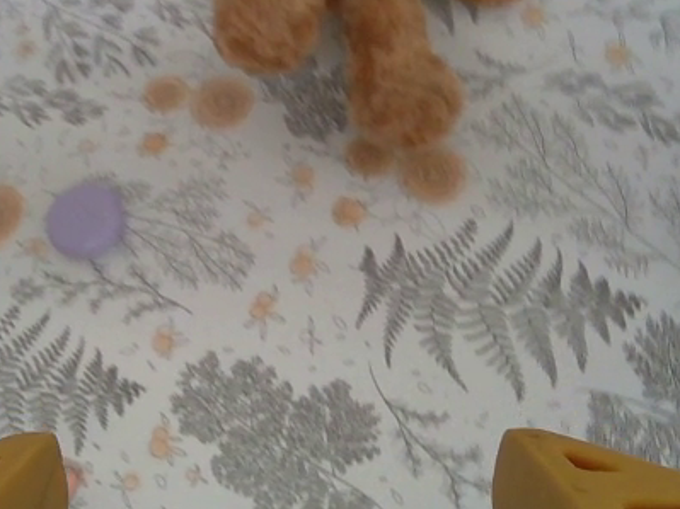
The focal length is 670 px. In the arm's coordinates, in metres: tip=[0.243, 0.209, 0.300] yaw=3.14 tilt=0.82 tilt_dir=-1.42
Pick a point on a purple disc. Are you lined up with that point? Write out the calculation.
Purple disc: at (89, 222)
Going straight down, the gripper lands at: (371, 465)
Error right in the image ≈ -0.163 m
Error up in the image ≈ 0.145 m
Image right, in the arm's axes = (cos(yaw), sin(yaw)) = (cos(3.14), sin(3.14)) = (-1.000, 0.002)
Image up, in the arm's axes = (-sin(yaw), cos(yaw)) = (-0.002, -1.000)
Move = error right * image right + error up * image up = -0.163 * (-1.000, 0.002) + 0.145 * (-0.002, -1.000) = (0.163, -0.145) m
New position = tip + move = (0.243, 0.209) + (0.163, -0.145) = (0.406, 0.064) m
Length of the move = sqrt(0.163^2 + (-0.145)^2) = 0.218 m
Lined up (within 0.02 m)? 0.218 >= 0.02, so no
